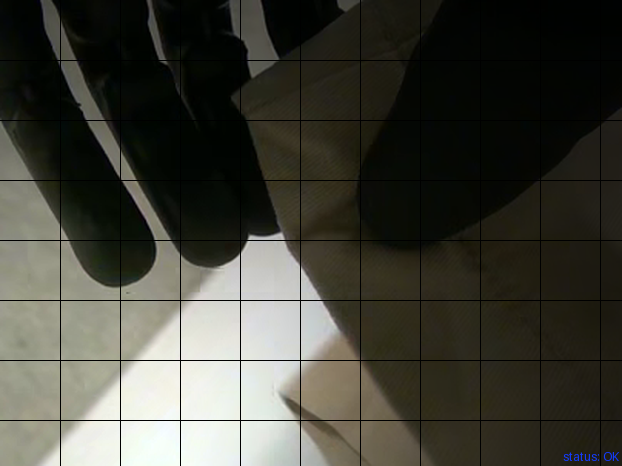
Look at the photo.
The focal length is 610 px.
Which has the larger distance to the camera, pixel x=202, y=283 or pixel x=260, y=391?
Pixel x=202, y=283
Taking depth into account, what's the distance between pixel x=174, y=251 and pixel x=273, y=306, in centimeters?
Around 21.4 centimeters
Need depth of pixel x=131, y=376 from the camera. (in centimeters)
Around 61.0 centimeters
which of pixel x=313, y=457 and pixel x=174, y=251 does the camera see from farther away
Pixel x=174, y=251
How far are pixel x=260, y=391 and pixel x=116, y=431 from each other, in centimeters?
Around 20.2 centimeters
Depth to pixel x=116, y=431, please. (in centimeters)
Around 52.6 centimeters
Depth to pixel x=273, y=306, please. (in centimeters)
Around 49.0 centimeters
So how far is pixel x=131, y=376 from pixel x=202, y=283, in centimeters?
Around 12.9 centimeters
